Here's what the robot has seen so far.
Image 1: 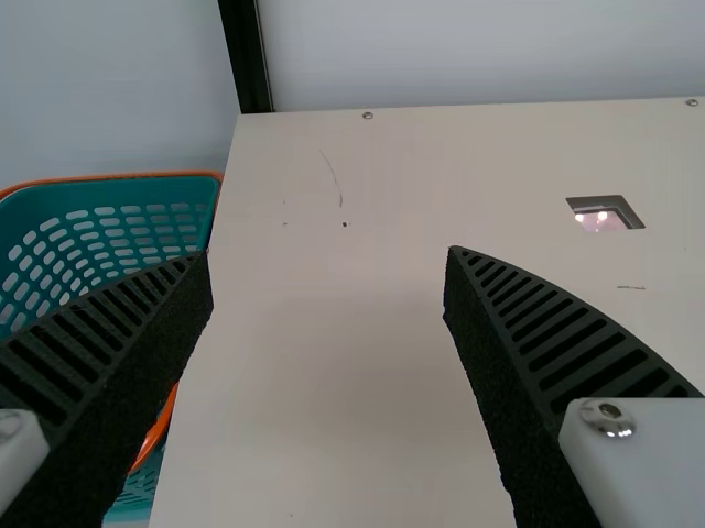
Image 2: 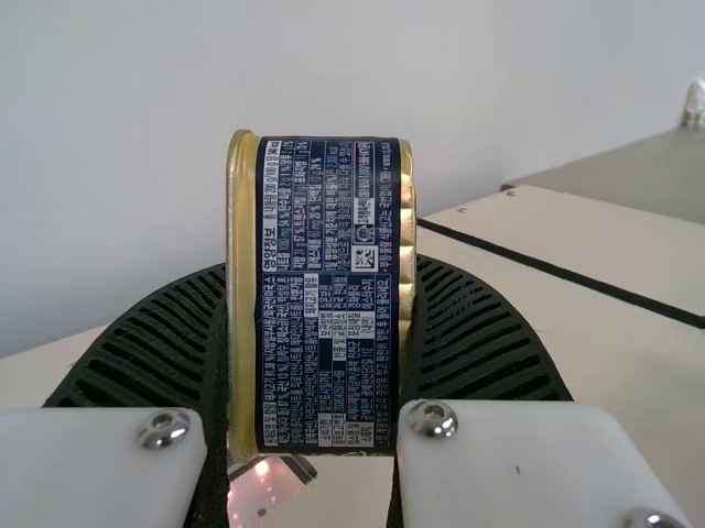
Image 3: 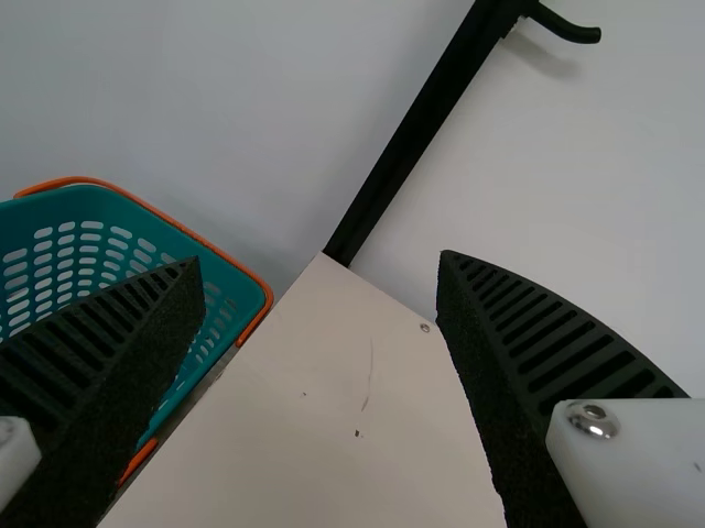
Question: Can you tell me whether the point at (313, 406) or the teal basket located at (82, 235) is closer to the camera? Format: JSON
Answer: {"estimate": "point at (313, 406)"}

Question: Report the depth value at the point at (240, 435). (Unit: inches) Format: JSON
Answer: {"estimate_in": 13.2}

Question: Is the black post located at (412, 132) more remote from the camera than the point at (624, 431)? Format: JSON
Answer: {"estimate": true}

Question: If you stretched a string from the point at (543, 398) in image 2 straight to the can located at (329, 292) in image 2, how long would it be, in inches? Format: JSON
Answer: {"estimate_in": 2.0}

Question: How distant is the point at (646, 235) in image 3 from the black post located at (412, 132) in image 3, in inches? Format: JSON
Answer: {"estimate_in": 12.7}

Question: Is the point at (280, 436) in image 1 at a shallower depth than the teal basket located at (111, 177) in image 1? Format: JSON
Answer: {"estimate": true}

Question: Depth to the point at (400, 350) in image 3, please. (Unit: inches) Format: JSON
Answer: {"estimate_in": 19.9}

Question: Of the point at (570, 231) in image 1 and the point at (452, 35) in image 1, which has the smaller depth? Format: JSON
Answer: {"estimate": "point at (570, 231) in image 1"}

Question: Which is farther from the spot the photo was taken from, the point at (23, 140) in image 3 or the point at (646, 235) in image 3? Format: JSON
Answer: {"estimate": "point at (23, 140) in image 3"}

